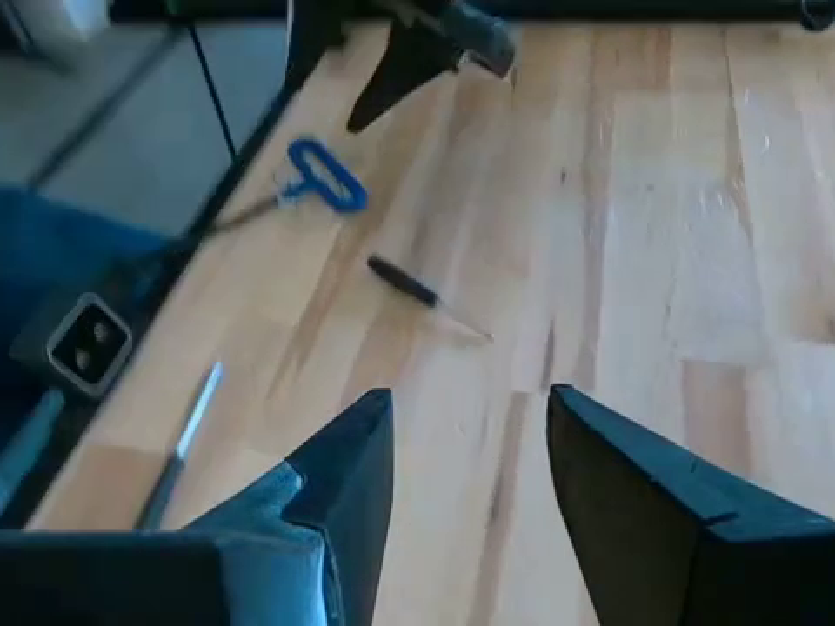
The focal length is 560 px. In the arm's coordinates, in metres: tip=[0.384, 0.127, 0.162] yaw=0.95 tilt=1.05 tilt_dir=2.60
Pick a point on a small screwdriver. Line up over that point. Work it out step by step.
Small screwdriver: pixel (407, 286)
Spot straight below the gripper: (495, 607)
Gap right in the picture: about -0.040 m
Gap up in the picture: about 0.178 m
Picture right, in the arm's axes = (cos(yaw), sin(yaw)) = (cos(0.95), sin(0.95)) = (0.582, 0.813)
Picture up, in the arm's axes = (-sin(yaw), cos(yaw)) = (-0.813, 0.582)
Move = gap right * picture right + gap up * picture up = -0.040 * (0.582, 0.813) + 0.178 * (-0.813, 0.582) = (-0.168, 0.071) m
Target = tip + move = (0.384, 0.127) + (-0.168, 0.071) = (0.216, 0.198) m
Distance to move = sqrt((-0.168)^2 + 0.071^2) = 0.182 m
Lined up to begin with (within 0.02 m)? 0.182 >= 0.02, so no
